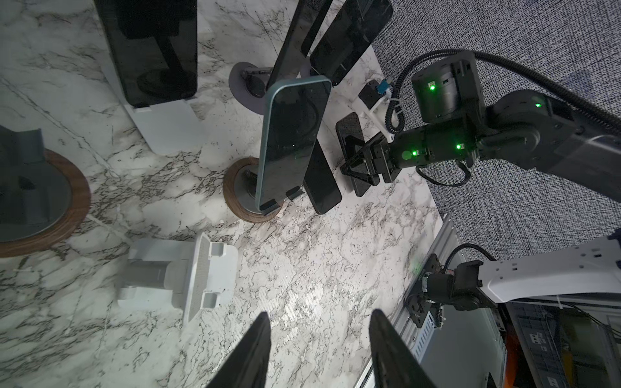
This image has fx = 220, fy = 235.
**Of the two, the surface at (273, 218) and the surface at (495, 152), which is closest to the camera? Reply in plain English.**
Of the surface at (273, 218) and the surface at (495, 152), the one in front from the camera's view is the surface at (495, 152).

**How much greater is the camera distance to the surface at (210, 163) than to the surface at (282, 164)? Reply in plain English.**
From the viewpoint, the surface at (210, 163) is farther than the surface at (282, 164) by approximately 0.065 m.

**How far does the camera sit from the surface at (237, 375)? Reply in plain English.**
From the viewpoint of this photo, the surface at (237, 375) is 0.061 m away.

**Depth estimate for the surface at (65, 368), please. Reply in plain English.**
The surface at (65, 368) lies at roughly 0.187 m from the camera.

**how far apart the surface at (237, 375) and the surface at (210, 163)
Reply in plain English.**
distance from the surface at (237, 375) to the surface at (210, 163) is roughly 0.282 m

**Along the viewing direction, how far away is the surface at (433, 366)? Reply in plain English.**
Looking through the camera, the surface at (433, 366) is about 0.518 m away.

**Estimate the true distance between the surface at (282, 164) and the surface at (495, 152). Reply in plain English.**
The segment joining the surface at (282, 164) and the surface at (495, 152) has a length of 0.255 m.

